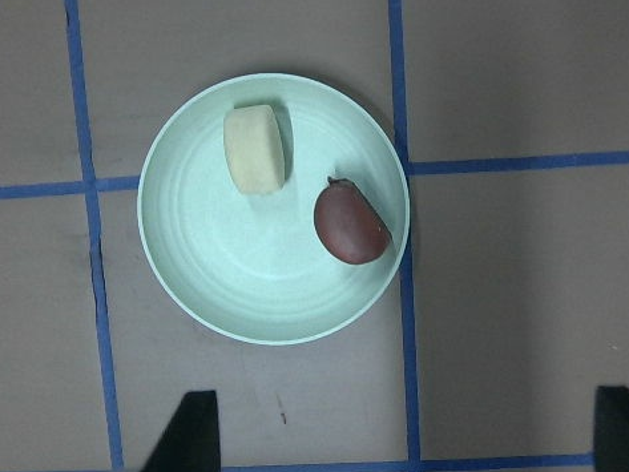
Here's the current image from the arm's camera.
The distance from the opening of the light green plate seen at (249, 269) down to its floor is 2.3cm.
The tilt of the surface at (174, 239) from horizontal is 36°.
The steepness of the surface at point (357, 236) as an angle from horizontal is 4°.
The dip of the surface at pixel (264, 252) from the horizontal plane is 1°.
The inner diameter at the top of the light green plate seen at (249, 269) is 19.1cm.
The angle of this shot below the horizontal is 77°.
